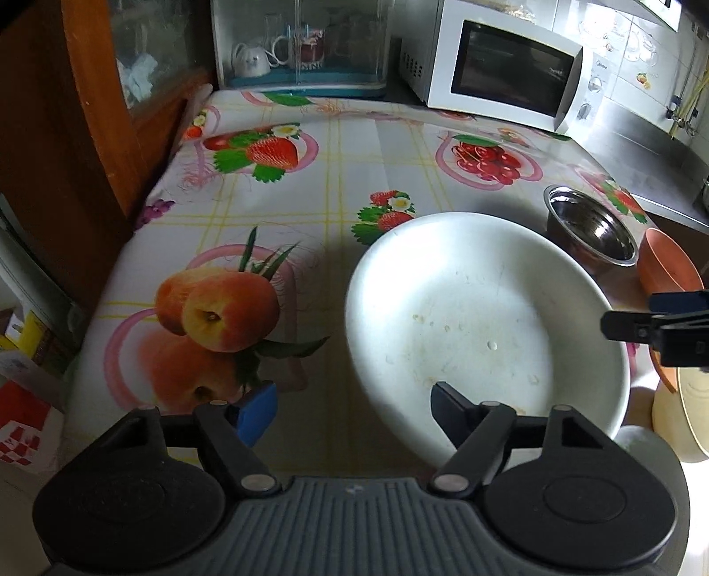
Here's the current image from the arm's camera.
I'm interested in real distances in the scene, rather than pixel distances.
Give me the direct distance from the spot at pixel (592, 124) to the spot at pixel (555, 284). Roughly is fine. 63 centimetres.
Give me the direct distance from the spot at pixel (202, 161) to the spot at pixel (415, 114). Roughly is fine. 39 centimetres.
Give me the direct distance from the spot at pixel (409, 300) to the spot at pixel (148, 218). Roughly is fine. 28 centimetres.
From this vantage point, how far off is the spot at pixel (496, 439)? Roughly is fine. 8 centimetres.
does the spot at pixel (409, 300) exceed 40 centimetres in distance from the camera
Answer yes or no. No.
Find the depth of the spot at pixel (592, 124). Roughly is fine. 53 centimetres.
